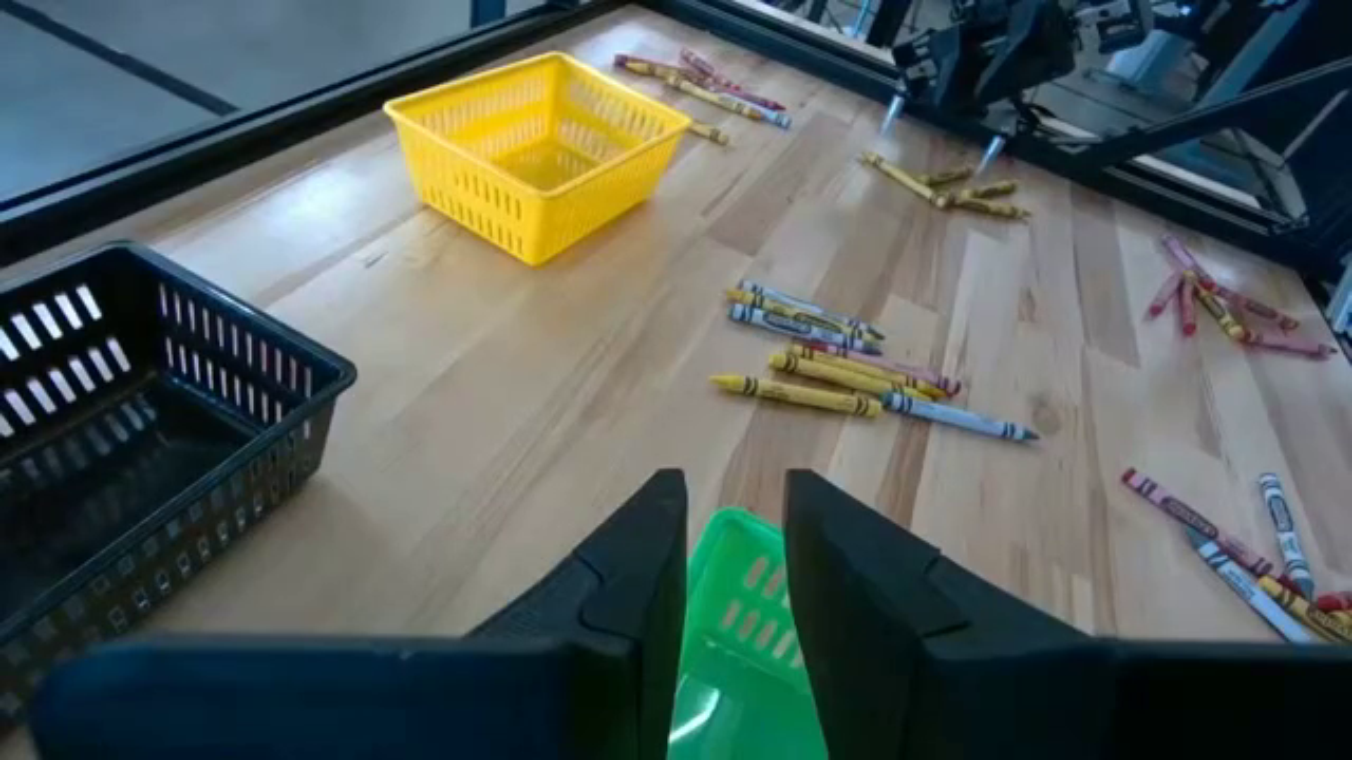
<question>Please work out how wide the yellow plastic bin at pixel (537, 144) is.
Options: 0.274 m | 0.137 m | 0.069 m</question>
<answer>0.137 m</answer>
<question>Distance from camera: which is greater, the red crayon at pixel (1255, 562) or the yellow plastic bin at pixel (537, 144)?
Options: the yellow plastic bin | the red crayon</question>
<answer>the yellow plastic bin</answer>
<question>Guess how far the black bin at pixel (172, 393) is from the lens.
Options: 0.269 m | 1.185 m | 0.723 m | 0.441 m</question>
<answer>0.269 m</answer>
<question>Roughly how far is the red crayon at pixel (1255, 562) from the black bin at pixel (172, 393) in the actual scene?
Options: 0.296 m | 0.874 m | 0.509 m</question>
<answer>0.509 m</answer>
